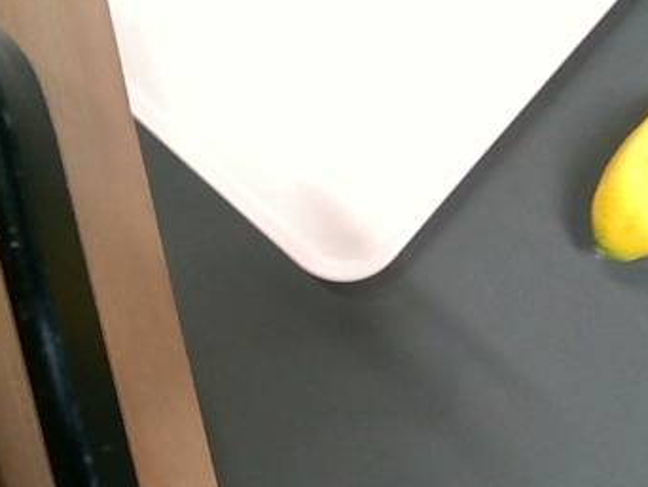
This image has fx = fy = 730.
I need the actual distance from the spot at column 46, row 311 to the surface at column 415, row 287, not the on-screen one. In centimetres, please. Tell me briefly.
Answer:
That's roughly 27.9cm.
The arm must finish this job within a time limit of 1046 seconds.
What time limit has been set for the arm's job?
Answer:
1046 seconds
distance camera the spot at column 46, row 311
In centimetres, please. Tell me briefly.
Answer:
That's 11.2cm.
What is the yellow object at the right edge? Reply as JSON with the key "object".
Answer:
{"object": "lemon"}
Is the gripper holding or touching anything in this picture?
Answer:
No, nothing can be seen being held or touched by a gripper.
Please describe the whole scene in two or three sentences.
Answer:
A white item with a rounded corner and a raised rim lies on a dark grey surface. Part of a yellow fruit that looks like a lemon shows at the right edge. Along the left side there is a light brown, wood-like strip and a long black object with a rounded end.
